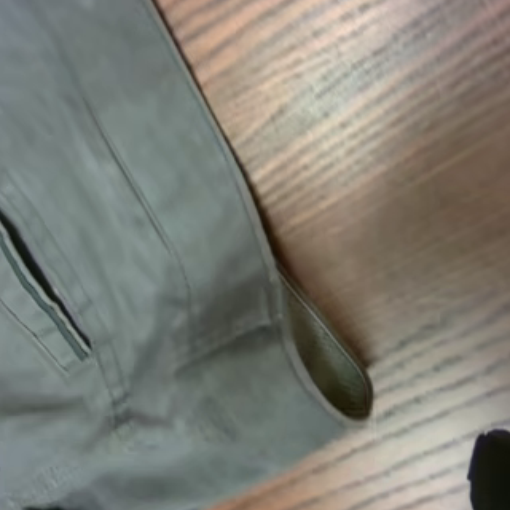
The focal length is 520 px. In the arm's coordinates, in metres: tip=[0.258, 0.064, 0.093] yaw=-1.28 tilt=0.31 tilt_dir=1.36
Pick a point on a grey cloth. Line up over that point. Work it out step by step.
Grey cloth: at (3, 274)
Going straight down, the gripper lands at: (309, 287)
Gap right in the picture ≈ -0.135 m
Gap up in the picture ≈ -0.008 m (measured in the arm's xy plane; from this camera angle, the point appears above the landing spot)
Picture right, in the arm's axes = (cos(yaw), sin(yaw)) = (cos(-1.28), sin(-1.28)) = (0.287, -0.958)
Picture up, in the arm's axes = (-sin(yaw), cos(yaw)) = (0.958, 0.287)
Move = gap right * picture right + gap up * picture up = -0.135 * (0.287, -0.958) + (-0.008) * (0.958, 0.287) = (-0.046, 0.127) m
Goal = tip + move = (0.258, 0.064) + (-0.046, 0.127) = (0.212, 0.191) m
Length of the move = sqrt((-0.046)^2 + 0.127^2) = 0.135 m
Lined up before moving (within 0.02 m)? 0.135 >= 0.02, so no
